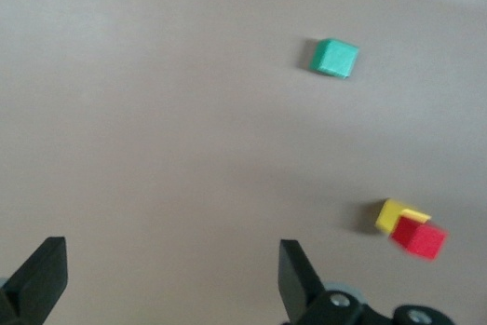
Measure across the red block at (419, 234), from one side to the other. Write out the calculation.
True span ≈ 5.0 cm
Opposite edges: (410, 253), (425, 223)
Span in the image = √((425 − 410)² + (253 − 223)²) = 34 px
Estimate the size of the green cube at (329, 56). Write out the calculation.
True span ≈ 6.1 cm
Opposite edges: (316, 51), (353, 65)
Span in the image = √((353 − 316)² + (65 − 51)²) = 40 px
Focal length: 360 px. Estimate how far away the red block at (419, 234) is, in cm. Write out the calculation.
Distance from the camera = focal length × true span ÷ span in the image = 360 × 5.0 ÷ 34 = 52.9 cm
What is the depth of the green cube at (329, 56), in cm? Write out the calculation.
Distance from the camera = focal length × true span ÷ span in the image = 360 × 6.1 ÷ 40 = 54.9 cm
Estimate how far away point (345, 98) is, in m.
0.61
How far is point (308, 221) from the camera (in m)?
0.65
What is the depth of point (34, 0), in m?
0.58
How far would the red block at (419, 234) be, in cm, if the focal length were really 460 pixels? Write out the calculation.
Distance from the camera = focal length × true span ÷ span in the image = 460 × 5.0 ÷ 34 = 67.6 cm
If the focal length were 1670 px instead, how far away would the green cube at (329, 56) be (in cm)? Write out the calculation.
Distance from the camera = focal length × true span ÷ span in the image = 1670 × 6.1 ÷ 40 = 254.7 cm
